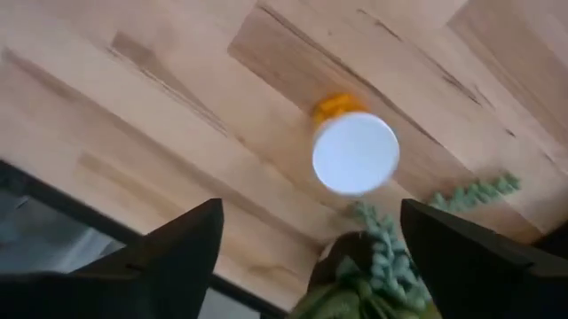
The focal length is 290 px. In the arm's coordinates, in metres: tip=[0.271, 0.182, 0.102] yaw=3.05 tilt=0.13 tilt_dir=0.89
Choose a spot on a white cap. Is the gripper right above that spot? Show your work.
White cap: pixel (354, 148)
Where the gripper would land: (316, 156)
Offset right in the image ≈ 0.019 m
Offset up in the image ≈ 0.005 m
Image right, in the arm's axes = (cos(yaw), sin(yaw)) = (cos(3.05), sin(3.05)) = (-0.996, 0.091)
Image up, in the arm's axes = (-sin(yaw), cos(yaw)) = (-0.091, -0.996)
Move = offset right × image right + offset up × image up = 0.019 × (-0.996, 0.091) + 0.005 × (-0.091, -0.996) = (-0.019, -0.003) m
Goal = tip + move = (0.271, 0.182) + (-0.019, -0.003) = (0.252, 0.179) m
Length of the move = √((-0.019)² + (-0.003)²) = 0.019 m
Lined up (within 0.02 m)? 0.019 < 0.02, so yes
